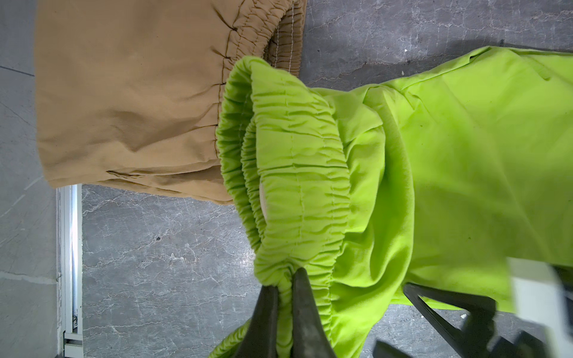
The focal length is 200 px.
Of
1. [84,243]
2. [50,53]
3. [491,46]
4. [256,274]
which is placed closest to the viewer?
[256,274]

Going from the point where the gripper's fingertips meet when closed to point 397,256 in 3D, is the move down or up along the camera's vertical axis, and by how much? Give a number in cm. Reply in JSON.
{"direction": "down", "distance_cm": 2.0}

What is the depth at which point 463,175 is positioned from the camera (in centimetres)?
25.6

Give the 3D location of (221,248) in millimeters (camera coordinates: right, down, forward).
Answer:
(-87, 98, 271)

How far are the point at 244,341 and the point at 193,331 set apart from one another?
0.988 ft

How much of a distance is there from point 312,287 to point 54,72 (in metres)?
0.325

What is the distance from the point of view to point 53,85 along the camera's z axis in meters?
0.217

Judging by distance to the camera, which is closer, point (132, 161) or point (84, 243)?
point (132, 161)

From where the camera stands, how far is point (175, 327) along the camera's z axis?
0.932 feet

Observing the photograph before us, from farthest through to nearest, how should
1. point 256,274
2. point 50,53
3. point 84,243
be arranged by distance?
point 84,243, point 50,53, point 256,274

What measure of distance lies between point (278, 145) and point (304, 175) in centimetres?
1.6

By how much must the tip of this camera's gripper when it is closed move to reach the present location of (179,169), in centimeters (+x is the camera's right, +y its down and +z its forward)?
(-12.4, -5.3, 14.1)

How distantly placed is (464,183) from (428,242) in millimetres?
86

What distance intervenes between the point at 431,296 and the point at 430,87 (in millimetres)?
222

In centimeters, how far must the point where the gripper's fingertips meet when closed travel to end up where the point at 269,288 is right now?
1.7

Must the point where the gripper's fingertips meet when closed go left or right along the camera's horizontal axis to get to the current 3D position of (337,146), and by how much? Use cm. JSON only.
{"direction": "right", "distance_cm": 2.4}

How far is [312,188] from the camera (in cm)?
8.5

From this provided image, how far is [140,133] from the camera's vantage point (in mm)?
222

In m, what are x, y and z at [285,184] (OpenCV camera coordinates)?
(0.000, 0.005, 0.081)

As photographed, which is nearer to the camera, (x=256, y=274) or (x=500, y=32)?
(x=256, y=274)

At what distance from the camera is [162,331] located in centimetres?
28.5

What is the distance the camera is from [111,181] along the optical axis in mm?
246

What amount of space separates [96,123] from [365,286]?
0.319m

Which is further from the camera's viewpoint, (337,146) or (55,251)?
(55,251)

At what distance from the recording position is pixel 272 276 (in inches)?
3.12

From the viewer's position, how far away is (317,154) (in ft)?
0.287

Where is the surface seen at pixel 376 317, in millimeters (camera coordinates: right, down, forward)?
(73, 111, 163)
